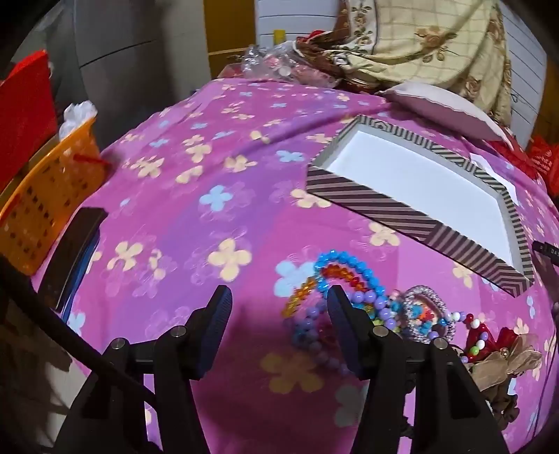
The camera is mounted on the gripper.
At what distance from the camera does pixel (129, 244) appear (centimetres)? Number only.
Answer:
20
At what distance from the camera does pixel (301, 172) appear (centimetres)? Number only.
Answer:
27
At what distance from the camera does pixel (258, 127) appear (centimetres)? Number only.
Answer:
33
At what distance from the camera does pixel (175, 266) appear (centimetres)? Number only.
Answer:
19
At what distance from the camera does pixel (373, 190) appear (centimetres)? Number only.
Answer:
19
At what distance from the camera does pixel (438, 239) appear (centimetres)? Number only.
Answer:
18
